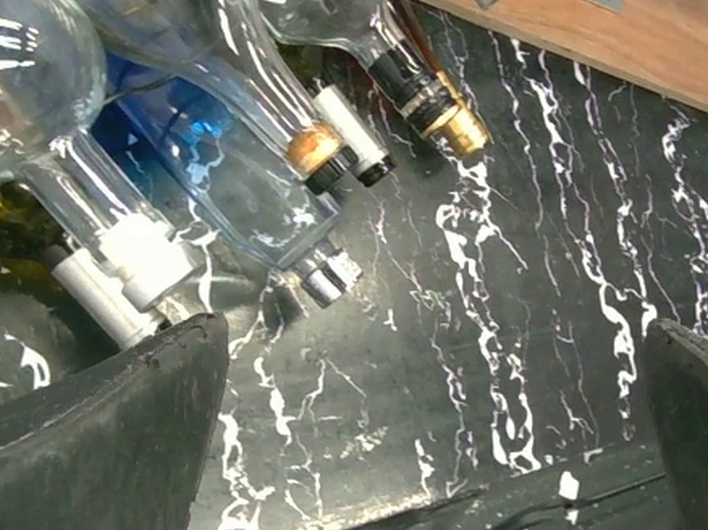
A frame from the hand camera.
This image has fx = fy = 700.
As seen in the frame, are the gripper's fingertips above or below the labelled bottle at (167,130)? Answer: Below
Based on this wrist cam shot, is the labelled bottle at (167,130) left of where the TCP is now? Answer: Yes
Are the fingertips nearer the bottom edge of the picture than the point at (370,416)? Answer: No
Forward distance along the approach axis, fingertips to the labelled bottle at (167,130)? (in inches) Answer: 8.6
